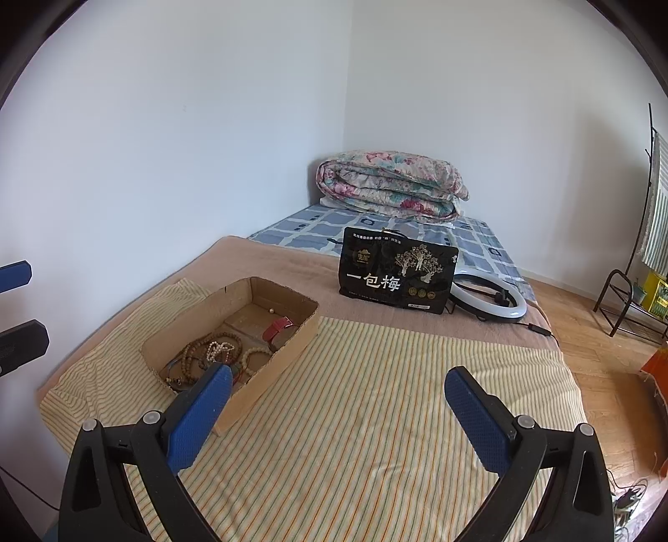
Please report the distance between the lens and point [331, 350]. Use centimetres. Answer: Close to 41.3 cm.
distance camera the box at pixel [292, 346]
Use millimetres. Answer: Close to 358 mm.
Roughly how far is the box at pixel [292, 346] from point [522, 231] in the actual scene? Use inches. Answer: Approximately 69.4 in.
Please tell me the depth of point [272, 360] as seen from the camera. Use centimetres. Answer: It's about 31.2 cm away.
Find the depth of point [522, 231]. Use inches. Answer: Approximately 54.9 in.
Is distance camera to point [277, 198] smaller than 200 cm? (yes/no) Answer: Yes.
